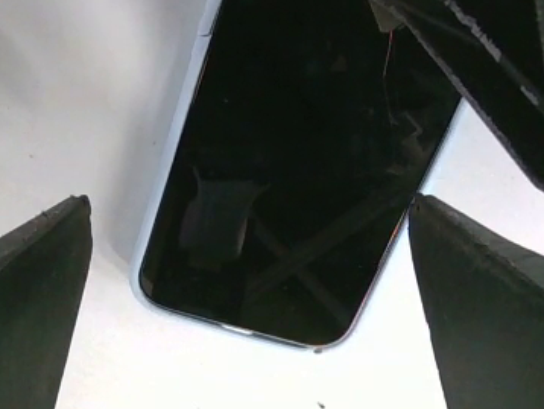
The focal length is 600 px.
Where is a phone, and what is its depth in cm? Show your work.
Location: (321, 111)
Opposite edges: (208, 47), (447, 125)
Size in pixels = sqrt((447 - 208)**2 + (125 - 47)**2) = 251 px
Actual size ~ 6.7 cm
Depth = focal length * actual size / size in pixels = 600 * 6.7 / 251 = 16.0 cm
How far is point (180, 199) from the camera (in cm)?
16.6
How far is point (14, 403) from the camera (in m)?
0.10
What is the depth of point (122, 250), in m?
0.18
